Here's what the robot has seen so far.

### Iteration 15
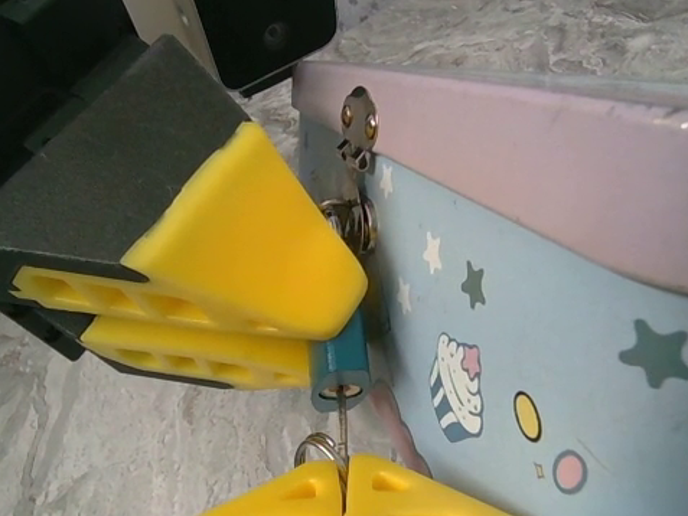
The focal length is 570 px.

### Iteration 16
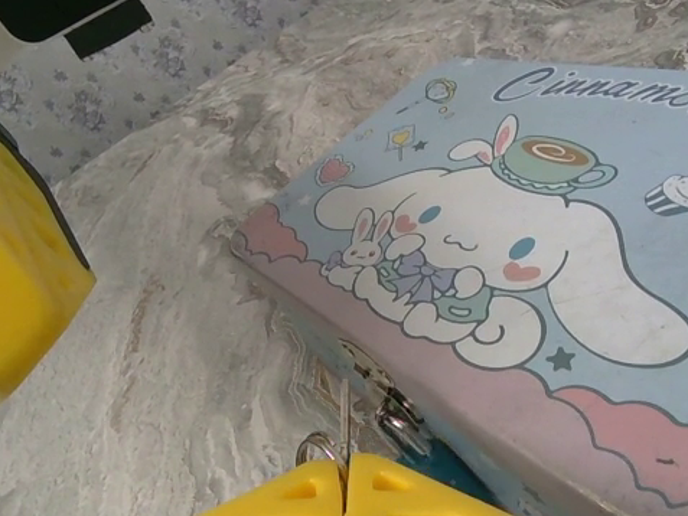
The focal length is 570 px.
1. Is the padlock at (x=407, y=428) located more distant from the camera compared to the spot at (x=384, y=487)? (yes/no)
yes
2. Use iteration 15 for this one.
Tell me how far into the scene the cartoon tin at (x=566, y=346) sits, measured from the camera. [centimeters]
6.4 cm
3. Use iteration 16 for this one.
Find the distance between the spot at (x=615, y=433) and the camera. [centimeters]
10.4 cm
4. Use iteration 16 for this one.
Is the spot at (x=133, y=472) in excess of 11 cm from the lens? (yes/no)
yes
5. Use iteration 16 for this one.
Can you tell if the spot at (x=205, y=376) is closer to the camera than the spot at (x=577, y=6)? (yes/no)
yes
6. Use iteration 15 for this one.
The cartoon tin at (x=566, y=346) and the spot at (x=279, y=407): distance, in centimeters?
21.8 cm
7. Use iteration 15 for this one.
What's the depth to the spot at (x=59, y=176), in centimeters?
9.9 cm
